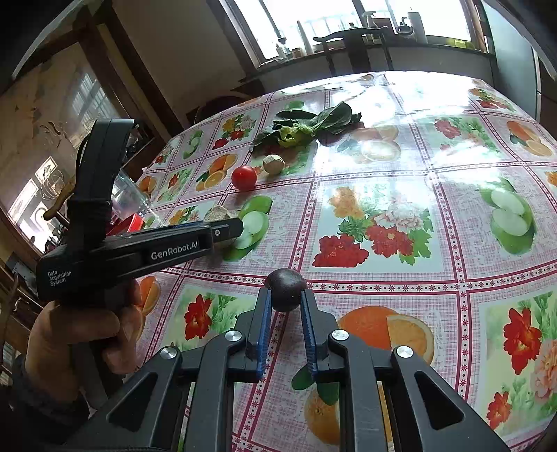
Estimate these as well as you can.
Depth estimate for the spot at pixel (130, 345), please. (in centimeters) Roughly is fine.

11

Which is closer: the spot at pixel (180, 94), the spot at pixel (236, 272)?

spot at pixel (236, 272)

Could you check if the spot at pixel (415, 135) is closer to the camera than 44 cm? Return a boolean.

True

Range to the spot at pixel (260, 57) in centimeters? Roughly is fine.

119

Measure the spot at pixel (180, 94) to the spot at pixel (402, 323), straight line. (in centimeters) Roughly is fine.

206

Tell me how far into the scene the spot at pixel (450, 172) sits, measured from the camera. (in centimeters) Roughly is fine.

15

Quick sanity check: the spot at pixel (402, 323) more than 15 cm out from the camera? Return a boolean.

False

